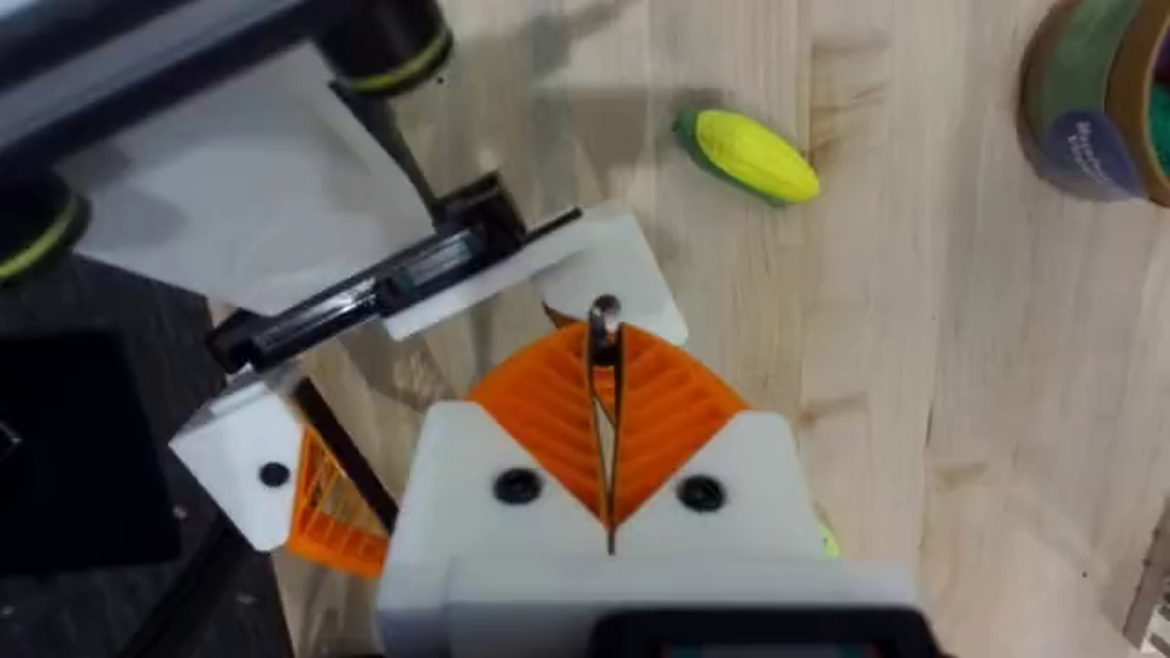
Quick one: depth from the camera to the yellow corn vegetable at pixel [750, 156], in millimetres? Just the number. 362
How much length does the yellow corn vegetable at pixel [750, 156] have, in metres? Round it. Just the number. 0.09
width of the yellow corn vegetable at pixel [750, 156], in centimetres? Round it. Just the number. 3
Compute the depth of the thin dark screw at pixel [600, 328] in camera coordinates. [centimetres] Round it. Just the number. 19
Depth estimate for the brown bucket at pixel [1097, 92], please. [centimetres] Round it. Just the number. 33
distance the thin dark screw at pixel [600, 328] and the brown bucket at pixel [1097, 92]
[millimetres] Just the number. 306
